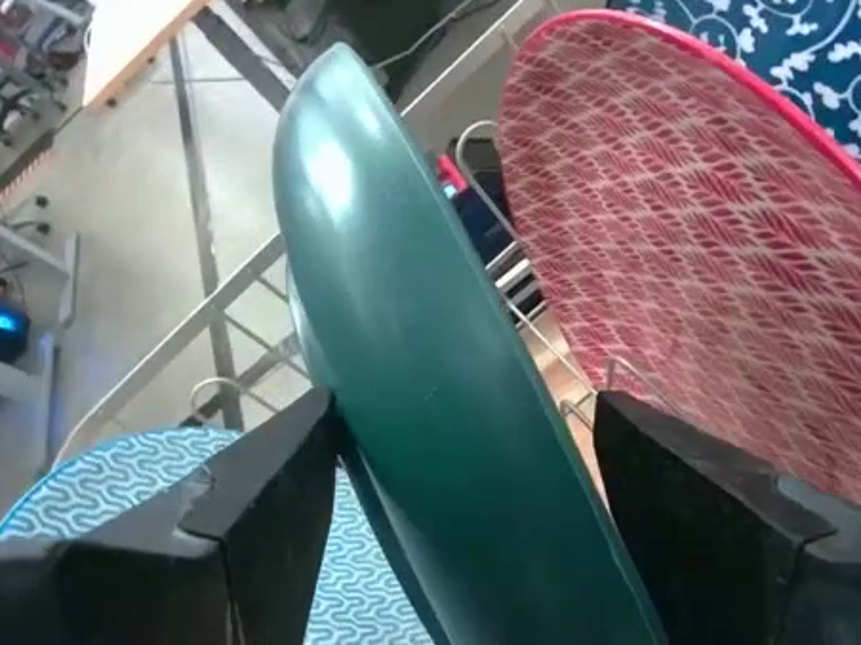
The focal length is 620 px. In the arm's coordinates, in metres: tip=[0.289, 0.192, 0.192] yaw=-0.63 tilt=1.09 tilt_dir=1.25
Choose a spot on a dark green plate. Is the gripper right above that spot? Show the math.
Dark green plate: at (427, 370)
Spot straight below the gripper: (470, 415)
Offset right in the image ≈ 0.007 m (measured parallel to the ground, though from here the point appears left of the landing spot)
Offset up in the image ≈ -0.007 m (measured parallel to the ground, though from here the point appears above the landing spot)
Image right, in the arm's axes = (cos(yaw), sin(yaw)) = (cos(-0.63), sin(-0.63)) = (0.808, -0.589)
Image up, in the arm's axes = (-sin(yaw), cos(yaw)) = (0.589, 0.808)
Move = offset right × image right + offset up × image up = 0.007 × (0.808, -0.589) + (-0.007) × (0.589, 0.808) = (0.002, -0.010) m
Target = tip + move = (0.289, 0.192) + (0.002, -0.010) = (0.291, 0.182) m
Length of the move = √(0.002² + (-0.010)²) = 0.010 m
Lined up (within 0.02 m)? 0.010 < 0.02, so yes
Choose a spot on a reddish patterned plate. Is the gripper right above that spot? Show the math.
Reddish patterned plate: at (713, 246)
Spot straight below the gripper: (470, 415)
Offset right in the image ≈ 0.050 m
Offset up in the image ≈ 0.067 m
Image right, in the arm's axes = (cos(yaw), sin(yaw)) = (cos(-0.63), sin(-0.63)) = (0.808, -0.589)
Image up, in the arm's axes = (-sin(yaw), cos(yaw)) = (0.589, 0.808)
Move = offset right × image right + offset up × image up = 0.050 × (0.808, -0.589) + 0.067 × (0.589, 0.808) = (0.080, 0.025) m
Target = tip + move = (0.289, 0.192) + (0.080, 0.025) = (0.369, 0.217) m
Length of the move = √(0.080² + 0.025²) = 0.084 m
Lined up (within 0.02 m)? 0.084 ≥ 0.02, so no
